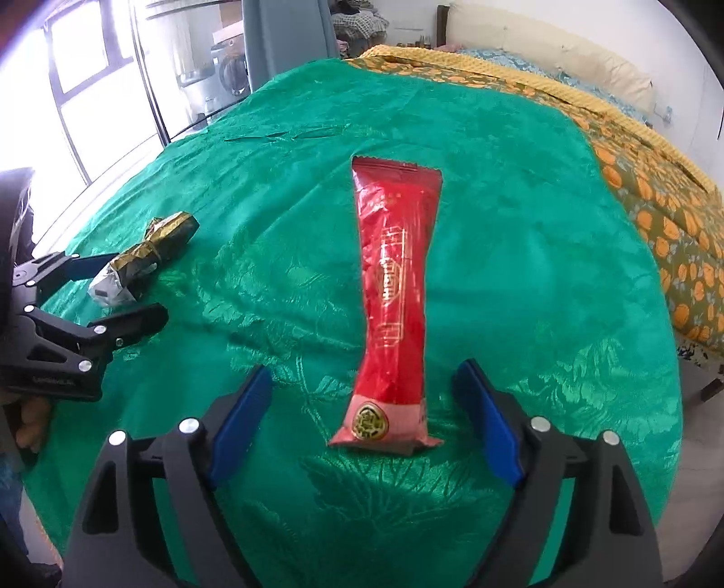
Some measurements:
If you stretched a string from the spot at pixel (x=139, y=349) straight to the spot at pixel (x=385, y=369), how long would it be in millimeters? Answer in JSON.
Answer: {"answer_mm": 142}
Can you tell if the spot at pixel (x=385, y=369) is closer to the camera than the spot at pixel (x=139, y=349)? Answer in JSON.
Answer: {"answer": true}
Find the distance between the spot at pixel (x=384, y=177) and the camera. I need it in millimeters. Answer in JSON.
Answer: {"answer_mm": 93}
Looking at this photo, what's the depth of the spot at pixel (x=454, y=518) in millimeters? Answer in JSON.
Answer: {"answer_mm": 75}
